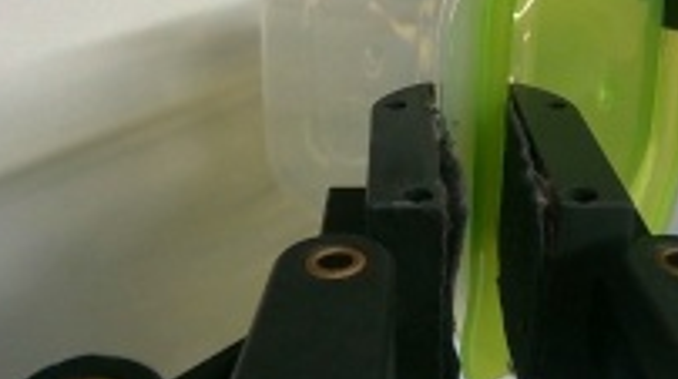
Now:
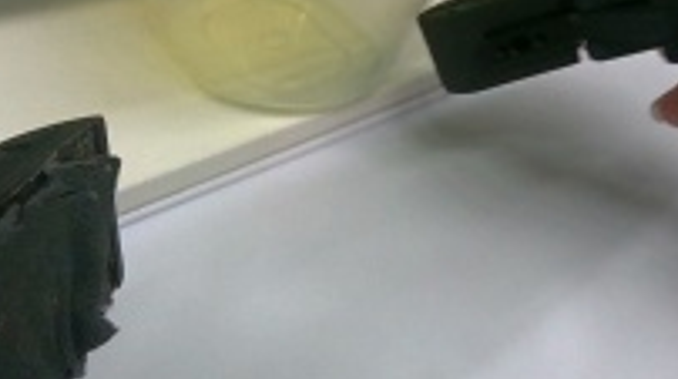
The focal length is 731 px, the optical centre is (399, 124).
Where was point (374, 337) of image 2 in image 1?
hidden
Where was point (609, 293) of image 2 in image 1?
hidden
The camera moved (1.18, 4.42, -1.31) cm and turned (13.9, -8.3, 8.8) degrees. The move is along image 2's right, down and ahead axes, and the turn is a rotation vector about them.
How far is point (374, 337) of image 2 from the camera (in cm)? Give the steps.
Match in image 1: hidden, so can't triangulate
Depth by eye ≈ 18.1 cm
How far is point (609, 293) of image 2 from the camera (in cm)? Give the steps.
Match in image 1: hidden, so can't triangulate
Depth by eye ≈ 21.3 cm
